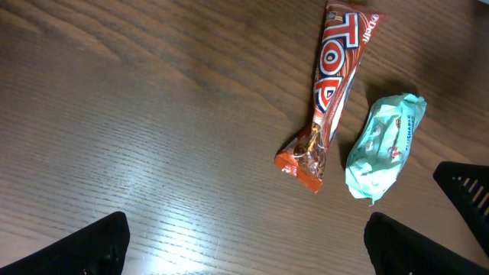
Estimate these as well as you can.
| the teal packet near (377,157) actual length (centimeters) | 11.3 |
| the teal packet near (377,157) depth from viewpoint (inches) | 9.5 |
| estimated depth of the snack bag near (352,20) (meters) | 0.214 |
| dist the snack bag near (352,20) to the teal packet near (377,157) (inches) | 5.1 |
